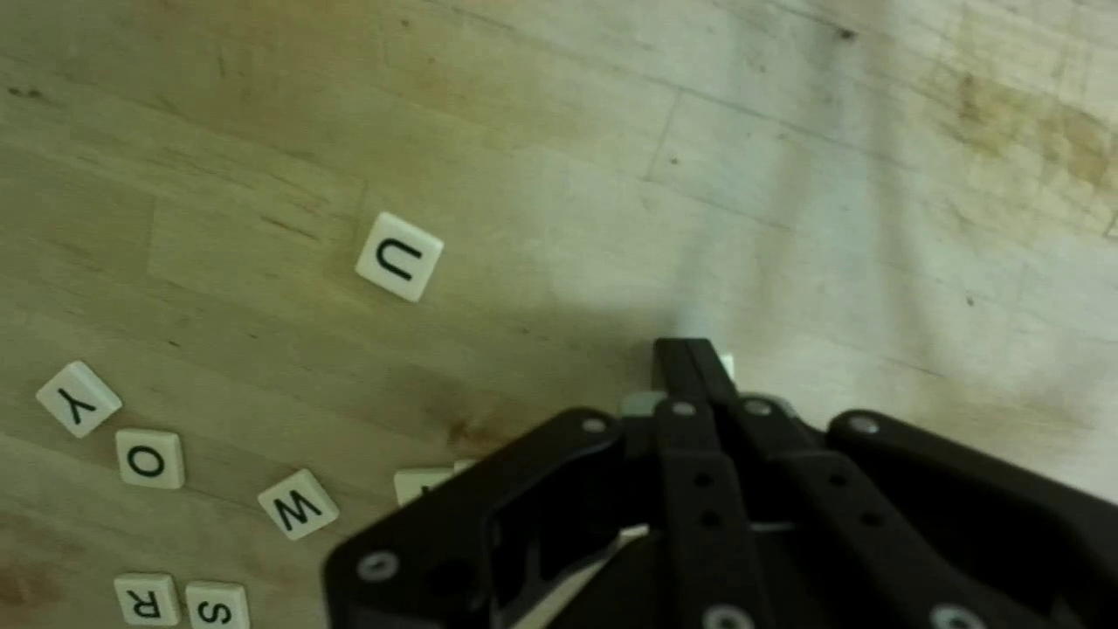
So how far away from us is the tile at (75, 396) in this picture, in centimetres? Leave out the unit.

19.2

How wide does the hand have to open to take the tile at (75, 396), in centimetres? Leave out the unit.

1.9

